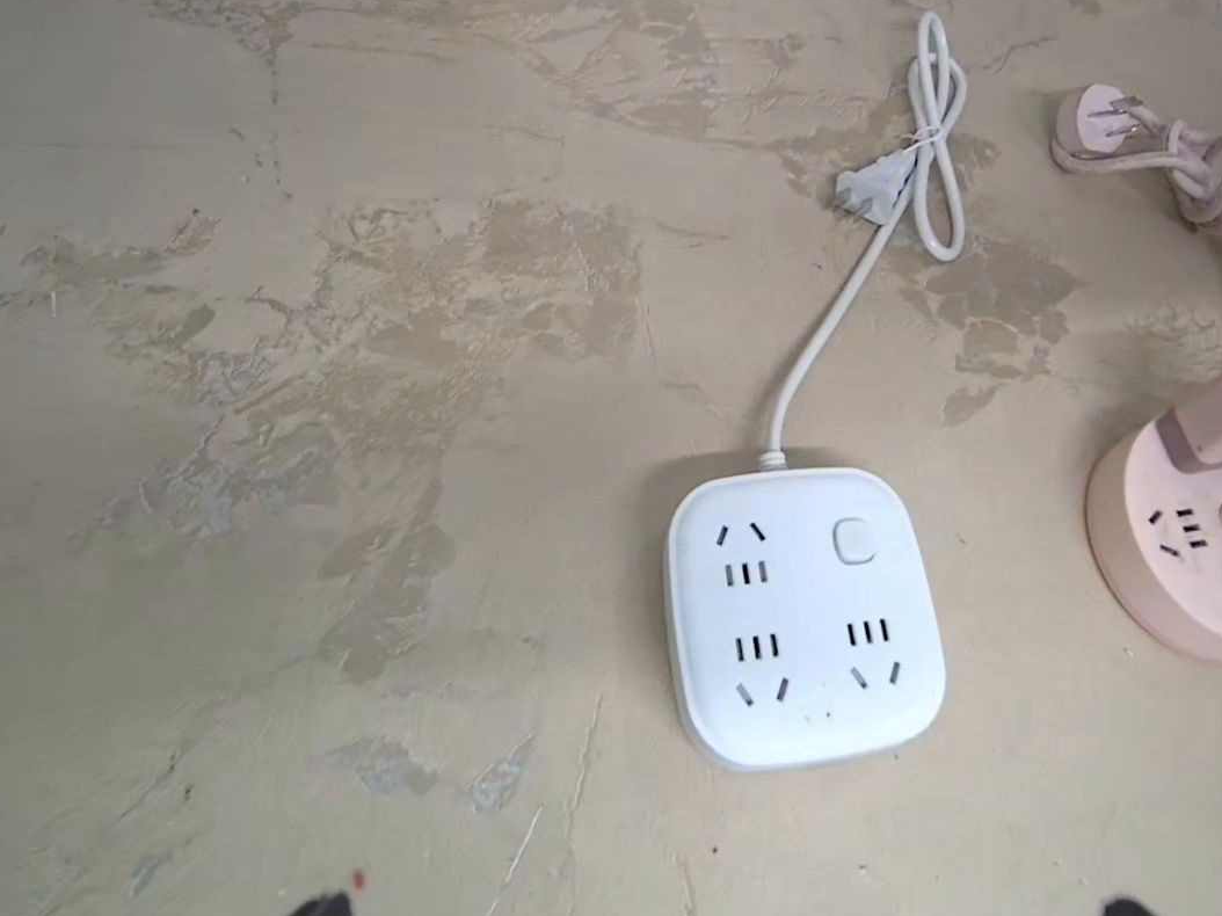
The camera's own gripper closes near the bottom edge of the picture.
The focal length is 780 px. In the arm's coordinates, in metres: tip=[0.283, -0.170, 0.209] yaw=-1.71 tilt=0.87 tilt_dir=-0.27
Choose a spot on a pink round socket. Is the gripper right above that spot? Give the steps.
Pink round socket: at (1188, 613)
Going straight down, the gripper lands at: (634, 790)
Offset right in the picture ≈ 0.215 m
Offset up in the picture ≈ 0.055 m
Picture right, in the arm's axes = (cos(yaw), sin(yaw)) = (cos(-1.71), sin(-1.71)) = (-0.139, -0.990)
Picture up, in the arm's axes = (-sin(yaw), cos(yaw)) = (0.990, -0.139)
Move = offset right · picture right + offset up · picture up = 0.215 · (-0.139, -0.990) + 0.055 · (0.990, -0.139) = (0.025, -0.220) m
New position = tip + move = (0.283, -0.170) + (0.025, -0.220) = (0.308, -0.390) m
Length of the move = √(0.025² + (-0.220)²) = 0.221 m
Lined up (within 0.02 m)? 0.221 ≥ 0.02, so no
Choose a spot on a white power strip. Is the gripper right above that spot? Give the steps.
White power strip: at (800, 620)
Going straight down, the gripper lands at: (634, 790)
Offset right in the picture ≈ 0.056 m
Offset up in the picture ≈ 0.051 m
Picture right, in the arm's axes = (cos(yaw), sin(yaw)) = (cos(-1.71), sin(-1.71)) = (-0.139, -0.990)
Picture up, in the arm's axes = (-sin(yaw), cos(yaw)) = (0.990, -0.139)
Move = offset right · picture right + offset up · picture up = 0.056 · (-0.139, -0.990) + 0.051 · (0.990, -0.139) = (0.043, -0.063) m
New position = tip + move = (0.283, -0.170) + (0.043, -0.063) = (0.326, -0.233) m
Length of the move = √(0.043² + (-0.063)²) = 0.076 m
Lined up (within 0.02 m)? 0.076 ≥ 0.02, so no
